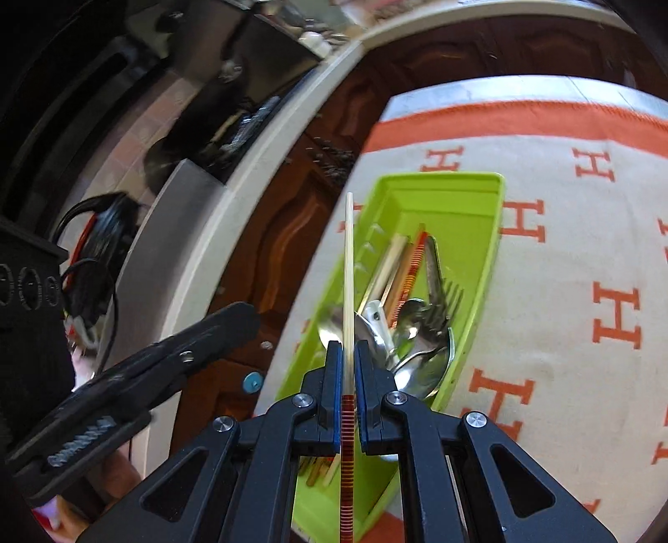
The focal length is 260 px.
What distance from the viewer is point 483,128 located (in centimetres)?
23.2

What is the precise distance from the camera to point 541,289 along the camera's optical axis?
14.7 cm

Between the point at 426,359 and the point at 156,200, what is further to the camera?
the point at 156,200

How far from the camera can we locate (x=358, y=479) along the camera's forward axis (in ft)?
0.537

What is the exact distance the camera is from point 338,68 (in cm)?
41.6

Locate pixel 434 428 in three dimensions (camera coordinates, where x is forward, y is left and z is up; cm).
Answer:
(6.5, -2.7, -4.2)

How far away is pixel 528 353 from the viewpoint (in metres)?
0.138

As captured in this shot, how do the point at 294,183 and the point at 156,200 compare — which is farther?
the point at 294,183

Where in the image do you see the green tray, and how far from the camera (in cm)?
(493, 233), 14.1 cm

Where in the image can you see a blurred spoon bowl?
(332, 323)

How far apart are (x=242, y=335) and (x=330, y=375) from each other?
45mm

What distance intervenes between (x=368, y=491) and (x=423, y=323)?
0.468ft

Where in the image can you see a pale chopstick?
[350,258]

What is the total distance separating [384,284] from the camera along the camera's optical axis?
225 millimetres

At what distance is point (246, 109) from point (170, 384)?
25.82 inches

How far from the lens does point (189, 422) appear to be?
0.295 m

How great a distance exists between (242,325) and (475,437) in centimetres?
10.2

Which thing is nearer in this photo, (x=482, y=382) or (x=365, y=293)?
(x=482, y=382)

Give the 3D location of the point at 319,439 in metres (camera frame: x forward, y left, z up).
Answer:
(0.067, 0.008, -0.046)

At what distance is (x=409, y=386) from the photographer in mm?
167
